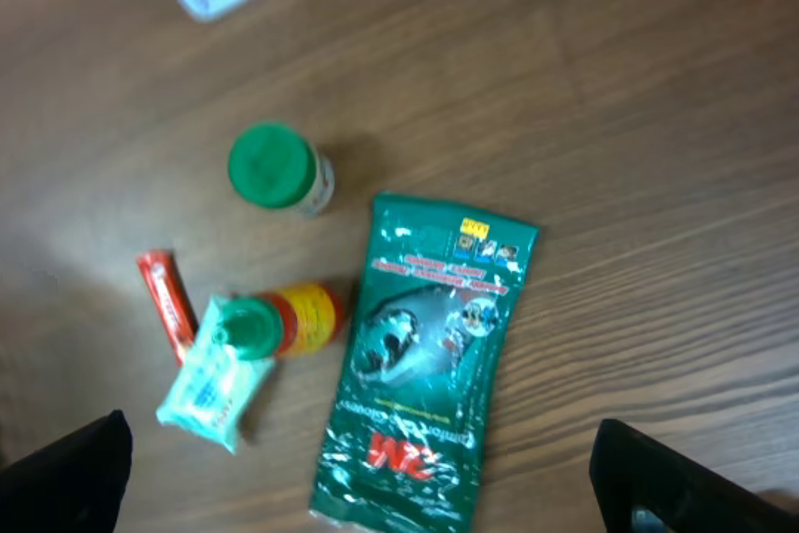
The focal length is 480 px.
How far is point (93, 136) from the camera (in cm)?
50.2
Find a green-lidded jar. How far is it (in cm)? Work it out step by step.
Position in the image: (278, 169)
Endpoints: (234, 146), (330, 195)
Size in pixels = √((330 - 234)² + (195 - 146)²) = 108 px
Physical size ≈ 8.9 cm
Depth = focal length × physical size / size in pixels = 480 × 8.9 / 108 = 39.6 cm
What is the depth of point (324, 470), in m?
0.43
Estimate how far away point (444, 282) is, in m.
0.40
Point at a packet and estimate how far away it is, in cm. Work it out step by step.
Position in the image: (449, 250)
Endpoints: (347, 353), (492, 385)
Size in pixels = √((492 - 347)² + (385 - 353)²) = 148 px
Physical size ≈ 12.5 cm
Depth = focal length × physical size / size in pixels = 480 × 12.5 / 148 = 40.5 cm
